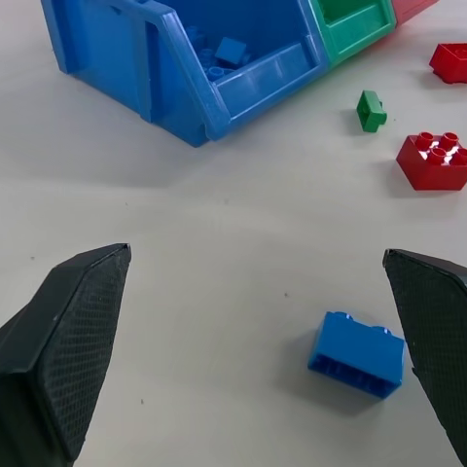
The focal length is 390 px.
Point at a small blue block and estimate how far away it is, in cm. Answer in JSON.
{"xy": [357, 354], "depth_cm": 14.1}
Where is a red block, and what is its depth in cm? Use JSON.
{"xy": [435, 162], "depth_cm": 21.7}
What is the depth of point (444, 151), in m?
0.22
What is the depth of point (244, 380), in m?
0.15
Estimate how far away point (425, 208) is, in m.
0.22
